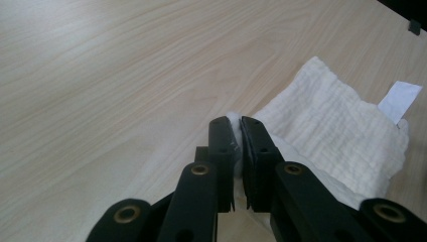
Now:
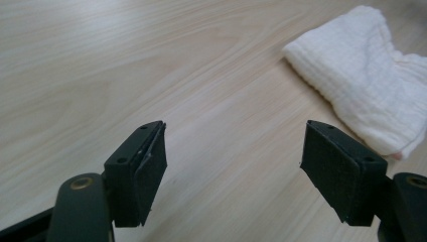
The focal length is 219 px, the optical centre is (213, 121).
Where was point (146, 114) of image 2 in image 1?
hidden
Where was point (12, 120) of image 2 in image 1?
out of view
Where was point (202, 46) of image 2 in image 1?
[181, 115]
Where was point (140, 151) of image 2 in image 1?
on the gripper
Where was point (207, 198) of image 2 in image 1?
out of view
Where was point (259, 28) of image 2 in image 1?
[235, 80]
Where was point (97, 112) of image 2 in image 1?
[77, 224]
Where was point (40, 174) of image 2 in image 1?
out of view
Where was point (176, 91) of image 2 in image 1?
[160, 177]
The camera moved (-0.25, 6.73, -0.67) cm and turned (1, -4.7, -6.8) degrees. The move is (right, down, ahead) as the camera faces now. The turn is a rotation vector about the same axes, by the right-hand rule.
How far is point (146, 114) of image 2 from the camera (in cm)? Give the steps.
In image 1: hidden, so can't triangulate
Depth: about 16.5 cm
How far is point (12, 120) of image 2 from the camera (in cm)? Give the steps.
In image 1: out of view, so can't triangulate
Depth: about 14.2 cm
